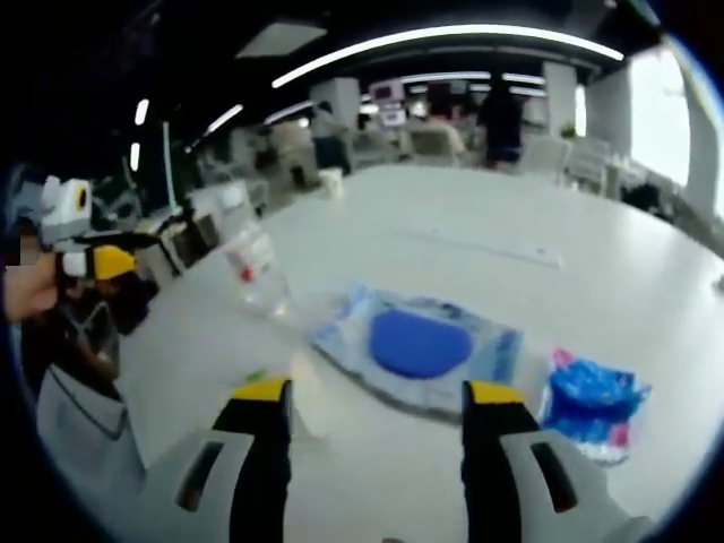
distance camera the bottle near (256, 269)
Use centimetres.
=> 25.8 cm
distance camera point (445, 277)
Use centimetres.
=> 32.4 cm
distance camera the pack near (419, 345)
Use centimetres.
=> 22.5 cm
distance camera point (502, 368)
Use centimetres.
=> 17.5 cm
